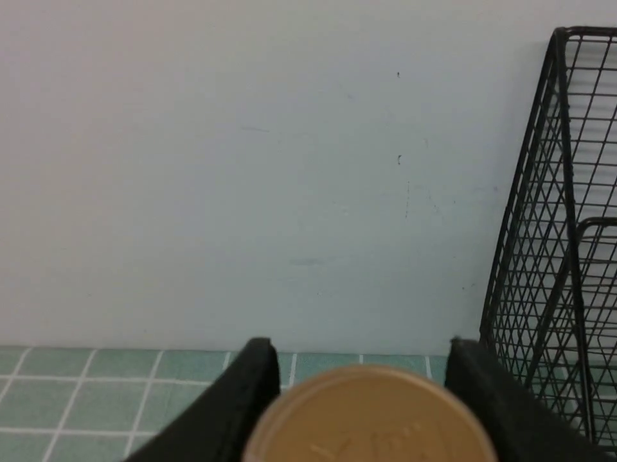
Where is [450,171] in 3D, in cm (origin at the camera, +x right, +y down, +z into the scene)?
(7.8, -3.3, 31.4)

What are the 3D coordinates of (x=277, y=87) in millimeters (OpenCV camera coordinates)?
(-15, -72, 295)

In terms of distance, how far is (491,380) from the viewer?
0.09 meters

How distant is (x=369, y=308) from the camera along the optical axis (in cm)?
38.1

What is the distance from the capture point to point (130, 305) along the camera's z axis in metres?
0.40

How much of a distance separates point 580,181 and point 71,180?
0.28 metres

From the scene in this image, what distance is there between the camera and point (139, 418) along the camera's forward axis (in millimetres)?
390

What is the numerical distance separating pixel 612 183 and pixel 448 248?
98 mm

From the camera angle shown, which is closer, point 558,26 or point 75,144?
point 558,26

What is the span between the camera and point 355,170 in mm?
319

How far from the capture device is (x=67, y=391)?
41.0 cm

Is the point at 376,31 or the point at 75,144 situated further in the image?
the point at 75,144

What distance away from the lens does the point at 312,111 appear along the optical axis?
30.1 centimetres

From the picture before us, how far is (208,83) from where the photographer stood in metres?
0.30

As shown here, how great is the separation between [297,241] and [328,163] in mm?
58

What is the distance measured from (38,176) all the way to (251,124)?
0.13m

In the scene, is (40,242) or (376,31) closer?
(376,31)
